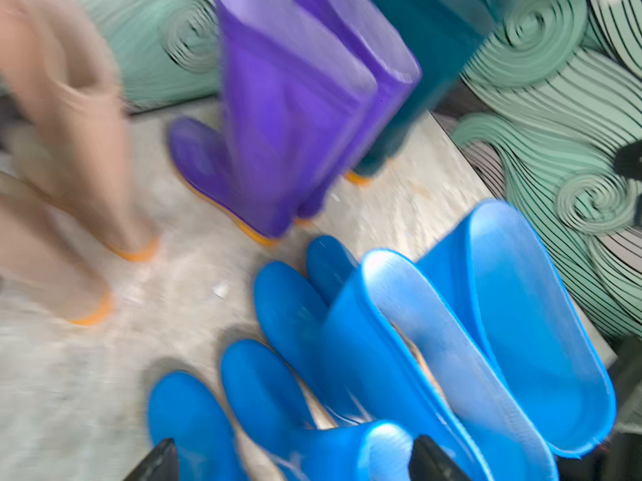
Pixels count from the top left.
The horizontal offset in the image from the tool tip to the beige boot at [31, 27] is 0.184 m left.
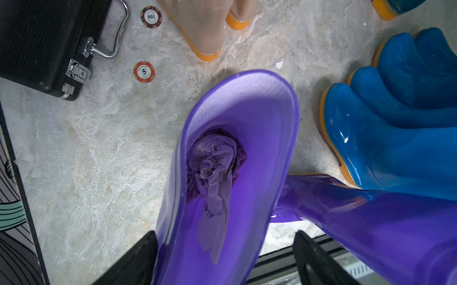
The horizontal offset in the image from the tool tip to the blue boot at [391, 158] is 0.306 m right.
